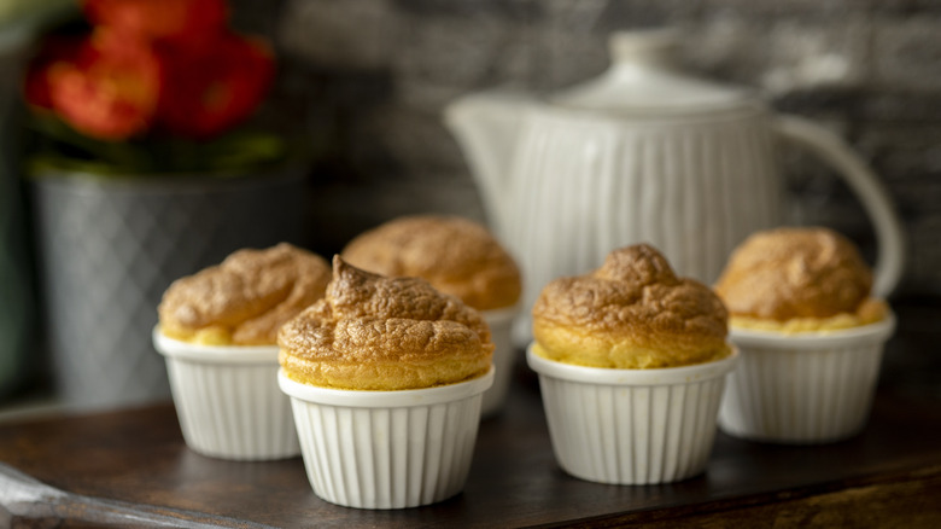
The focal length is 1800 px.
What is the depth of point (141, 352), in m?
0.99
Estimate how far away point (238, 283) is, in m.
0.77
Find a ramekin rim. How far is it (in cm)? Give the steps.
Pixel: (384, 395)
Opposite edges: (285, 393), (492, 383)
Apparent size = √((492 − 285)² + (393 − 383)²) = 207 px
Actual size ≈ 8.0 cm
Depth = focal length × actual size / apparent size = 1800 × 8.0 / 207 = 69.6 cm
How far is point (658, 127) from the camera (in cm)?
83.7
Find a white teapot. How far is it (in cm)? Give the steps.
Pixel: (644, 168)
Opposite edges: (467, 157), (880, 186)
Apparent size = √((880 − 467)² + (186 − 157)²) = 414 px
Actual size ≈ 19.6 cm
Depth = focal length × actual size / apparent size = 1800 × 19.6 / 414 = 85.2 cm
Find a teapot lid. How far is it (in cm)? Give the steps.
Pixel: (650, 82)
Opposite edges: (549, 97), (754, 94)
Apparent size = √((754 − 549)² + (97 − 94)²) = 205 px
Actual size ≈ 9.9 cm
Depth = focal length × actual size / apparent size = 1800 × 9.9 / 205 = 86.9 cm
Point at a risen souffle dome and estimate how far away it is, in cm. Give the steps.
Pixel: (384, 336)
Opposite edges: (280, 333), (490, 341)
Apparent size = √((490 − 280)² + (341 − 333)²) = 210 px
Actual size ≈ 8.1 cm
Depth = focal length × actual size / apparent size = 1800 × 8.1 / 210 = 69.4 cm
